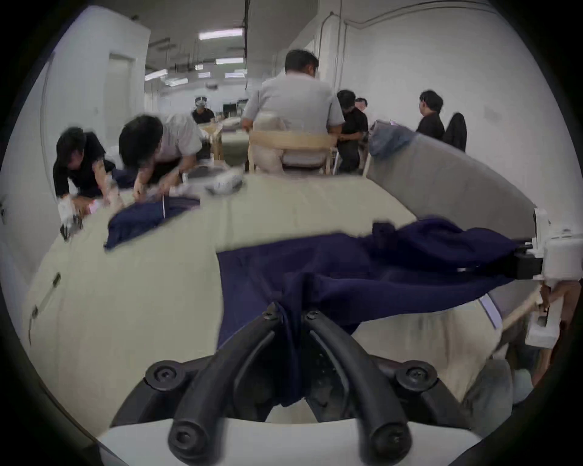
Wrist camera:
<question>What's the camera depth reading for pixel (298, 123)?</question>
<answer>0.805 m</answer>
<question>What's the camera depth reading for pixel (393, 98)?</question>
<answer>1.784 m</answer>
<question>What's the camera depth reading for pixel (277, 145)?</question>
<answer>0.832 m</answer>
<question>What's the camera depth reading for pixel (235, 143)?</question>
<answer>1.669 m</answer>
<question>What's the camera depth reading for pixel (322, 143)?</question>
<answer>0.864 m</answer>
